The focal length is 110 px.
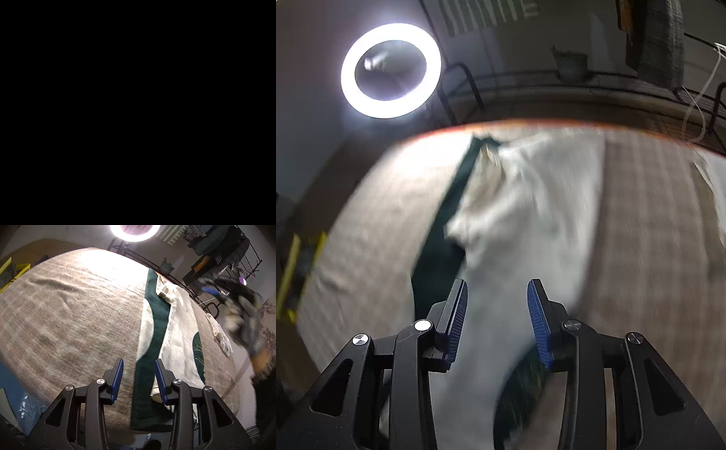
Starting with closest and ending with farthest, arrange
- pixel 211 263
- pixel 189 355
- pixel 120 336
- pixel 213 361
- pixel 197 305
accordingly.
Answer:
pixel 120 336 → pixel 189 355 → pixel 213 361 → pixel 197 305 → pixel 211 263

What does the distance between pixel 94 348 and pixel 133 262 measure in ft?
1.589

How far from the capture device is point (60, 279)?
0.171 m

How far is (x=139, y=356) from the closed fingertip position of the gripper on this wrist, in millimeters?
37

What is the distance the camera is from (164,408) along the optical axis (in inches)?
5.27

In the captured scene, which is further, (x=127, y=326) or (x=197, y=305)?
(x=197, y=305)

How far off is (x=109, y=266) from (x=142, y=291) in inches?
6.11

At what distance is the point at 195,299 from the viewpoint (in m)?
1.010

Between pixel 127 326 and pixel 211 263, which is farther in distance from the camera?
pixel 211 263

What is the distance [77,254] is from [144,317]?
0.376 meters

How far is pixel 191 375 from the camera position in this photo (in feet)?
0.651

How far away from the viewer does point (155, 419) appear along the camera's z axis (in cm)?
11.8

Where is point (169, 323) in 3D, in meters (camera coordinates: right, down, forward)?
(0.080, -0.028, 0.258)

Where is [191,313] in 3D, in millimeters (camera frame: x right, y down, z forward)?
(221, -88, 390)

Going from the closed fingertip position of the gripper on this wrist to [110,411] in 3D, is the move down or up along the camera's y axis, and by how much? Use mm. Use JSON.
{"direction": "down", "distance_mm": 59}

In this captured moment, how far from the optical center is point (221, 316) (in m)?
1.270

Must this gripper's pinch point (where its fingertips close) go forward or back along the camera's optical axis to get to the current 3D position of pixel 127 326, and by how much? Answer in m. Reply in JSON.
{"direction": "forward", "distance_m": 0.060}

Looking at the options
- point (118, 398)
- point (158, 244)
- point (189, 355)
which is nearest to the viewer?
point (118, 398)

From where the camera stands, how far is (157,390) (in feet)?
0.454

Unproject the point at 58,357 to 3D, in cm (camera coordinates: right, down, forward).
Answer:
(-10.2, 2.9, 10.7)

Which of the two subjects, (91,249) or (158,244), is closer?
(91,249)

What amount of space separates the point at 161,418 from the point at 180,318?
0.908ft

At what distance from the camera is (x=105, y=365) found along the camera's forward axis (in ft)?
0.440

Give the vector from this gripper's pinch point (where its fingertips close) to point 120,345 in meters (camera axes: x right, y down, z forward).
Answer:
(-0.026, -0.018, 0.032)

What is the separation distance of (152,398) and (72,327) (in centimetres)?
15.8

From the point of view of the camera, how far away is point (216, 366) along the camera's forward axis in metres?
0.288

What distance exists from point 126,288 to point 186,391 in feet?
0.869
